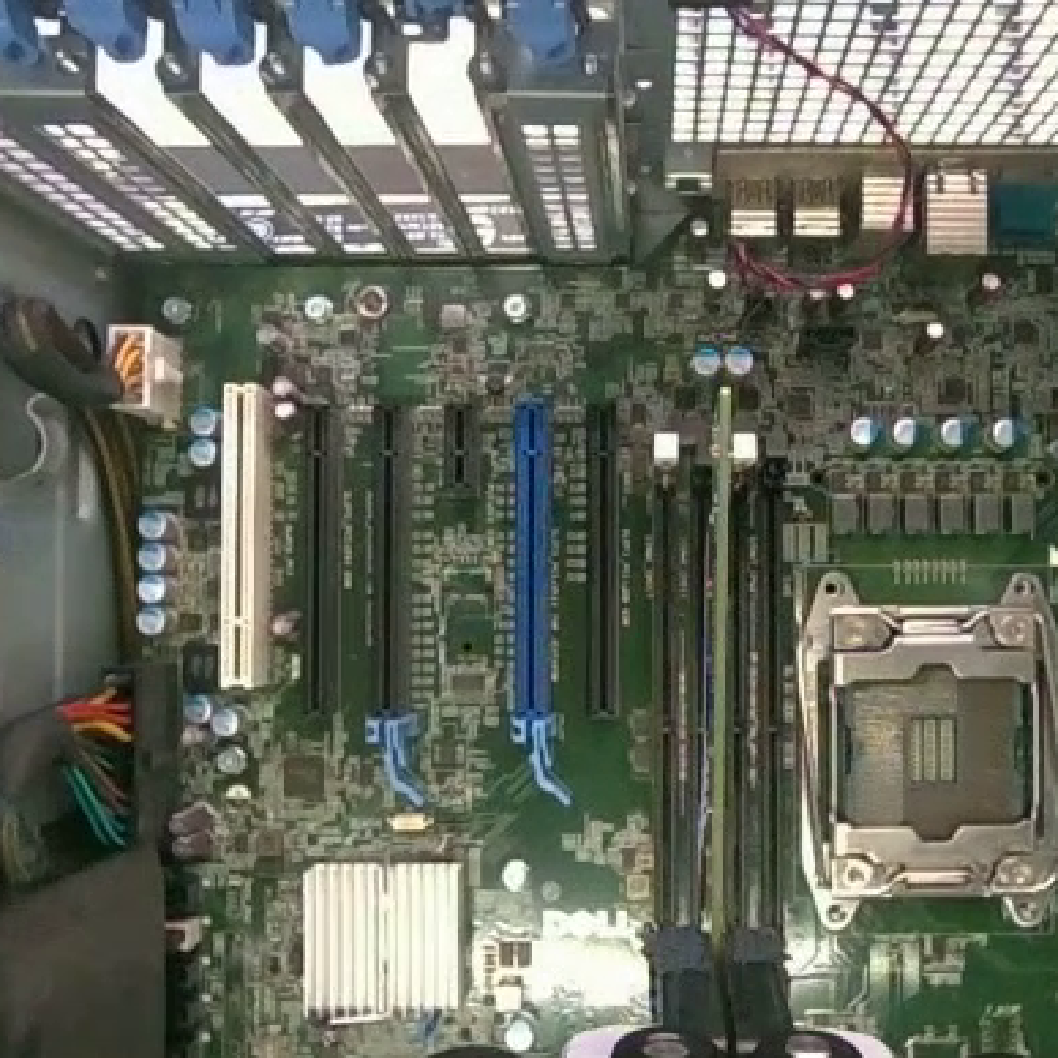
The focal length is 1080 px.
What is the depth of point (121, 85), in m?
0.210
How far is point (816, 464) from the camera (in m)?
0.317
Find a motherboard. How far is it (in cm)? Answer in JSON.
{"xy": [473, 516], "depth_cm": 31.5}
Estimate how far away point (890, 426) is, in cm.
31.7
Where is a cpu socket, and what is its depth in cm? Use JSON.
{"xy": [939, 794], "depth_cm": 31.1}
